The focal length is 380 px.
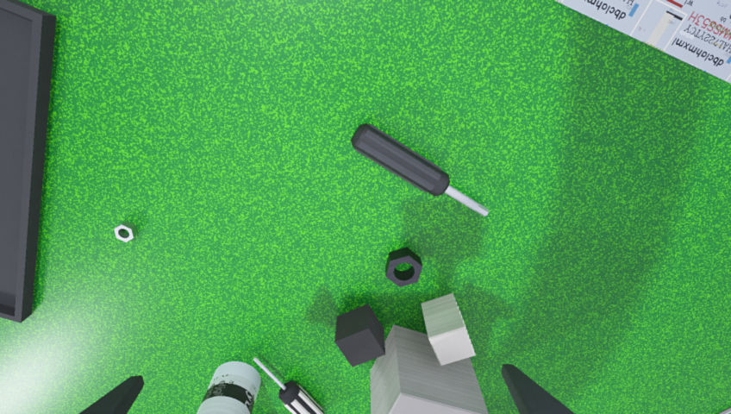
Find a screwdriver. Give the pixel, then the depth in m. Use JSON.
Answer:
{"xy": [408, 165], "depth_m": 0.256}

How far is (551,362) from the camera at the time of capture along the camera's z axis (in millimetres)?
354

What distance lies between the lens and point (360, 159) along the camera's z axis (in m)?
0.274

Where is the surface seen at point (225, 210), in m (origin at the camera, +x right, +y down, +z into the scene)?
(-0.106, 0.003, 0.290)

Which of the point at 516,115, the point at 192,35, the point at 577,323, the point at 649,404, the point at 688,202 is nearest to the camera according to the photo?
the point at 192,35

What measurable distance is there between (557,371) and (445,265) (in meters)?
0.164

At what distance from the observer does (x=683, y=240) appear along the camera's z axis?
0.990 ft

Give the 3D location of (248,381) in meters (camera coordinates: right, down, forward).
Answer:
(-0.104, 0.155, 0.340)

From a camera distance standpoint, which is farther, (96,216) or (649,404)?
(649,404)

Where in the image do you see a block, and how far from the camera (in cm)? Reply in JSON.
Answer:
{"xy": [446, 329], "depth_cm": 28.7}

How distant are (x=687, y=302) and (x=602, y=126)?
0.187 m

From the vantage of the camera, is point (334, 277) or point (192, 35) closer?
point (192, 35)

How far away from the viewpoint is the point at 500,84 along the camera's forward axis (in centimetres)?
25.3

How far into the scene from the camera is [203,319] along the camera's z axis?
13.06 inches

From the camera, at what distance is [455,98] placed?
0.257 m

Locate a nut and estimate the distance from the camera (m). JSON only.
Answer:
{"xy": [406, 274], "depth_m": 0.306}

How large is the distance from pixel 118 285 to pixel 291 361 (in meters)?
0.161

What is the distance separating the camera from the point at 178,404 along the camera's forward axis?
0.374 m

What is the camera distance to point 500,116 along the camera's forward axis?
0.859 feet

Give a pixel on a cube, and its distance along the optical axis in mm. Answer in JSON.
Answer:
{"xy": [359, 335], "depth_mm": 301}

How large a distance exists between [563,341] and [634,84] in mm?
222
